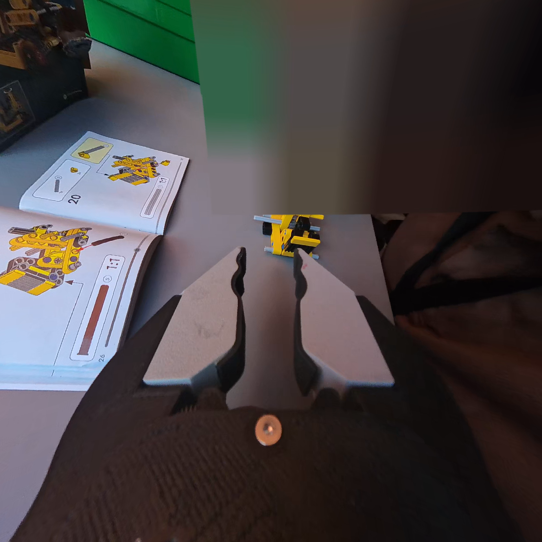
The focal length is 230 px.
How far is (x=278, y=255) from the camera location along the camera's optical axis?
223 millimetres

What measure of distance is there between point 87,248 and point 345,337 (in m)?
0.162

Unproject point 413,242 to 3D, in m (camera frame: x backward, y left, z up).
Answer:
(-0.267, -0.167, 0.034)

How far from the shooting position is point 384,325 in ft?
0.264

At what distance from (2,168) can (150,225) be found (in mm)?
126

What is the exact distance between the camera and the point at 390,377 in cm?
6.4

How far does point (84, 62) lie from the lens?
0.898 ft

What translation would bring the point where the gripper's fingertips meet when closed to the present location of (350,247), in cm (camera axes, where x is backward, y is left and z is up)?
(-11.1, -9.2, 1.2)

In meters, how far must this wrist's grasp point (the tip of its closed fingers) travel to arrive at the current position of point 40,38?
0.282

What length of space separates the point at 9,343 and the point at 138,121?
0.883 ft

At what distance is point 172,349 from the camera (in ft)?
0.235

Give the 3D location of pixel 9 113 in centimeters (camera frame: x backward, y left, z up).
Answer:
(-19.2, 22.1, 13.3)

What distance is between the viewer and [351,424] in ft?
0.166

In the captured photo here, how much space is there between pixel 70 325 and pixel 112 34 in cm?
45.9

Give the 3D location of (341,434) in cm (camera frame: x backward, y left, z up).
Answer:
(-4.9, -1.5, -3.5)

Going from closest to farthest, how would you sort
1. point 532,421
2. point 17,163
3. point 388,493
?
1. point 388,493
2. point 532,421
3. point 17,163

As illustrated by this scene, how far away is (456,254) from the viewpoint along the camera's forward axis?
0.712ft

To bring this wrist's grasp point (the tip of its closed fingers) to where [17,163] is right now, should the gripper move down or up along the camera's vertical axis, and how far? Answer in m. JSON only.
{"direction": "up", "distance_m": 0.076}

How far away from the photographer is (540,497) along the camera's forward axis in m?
0.129

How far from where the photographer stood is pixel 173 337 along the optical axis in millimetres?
76

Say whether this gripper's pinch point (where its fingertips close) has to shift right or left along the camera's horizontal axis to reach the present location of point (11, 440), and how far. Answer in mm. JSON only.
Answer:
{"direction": "left", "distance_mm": 124}

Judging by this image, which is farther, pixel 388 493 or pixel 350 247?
pixel 350 247

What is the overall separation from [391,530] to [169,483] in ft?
0.129

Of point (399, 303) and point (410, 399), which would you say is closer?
point (410, 399)

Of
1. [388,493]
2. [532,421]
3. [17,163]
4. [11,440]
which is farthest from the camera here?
[17,163]

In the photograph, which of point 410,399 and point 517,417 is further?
point 517,417

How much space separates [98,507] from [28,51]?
328mm
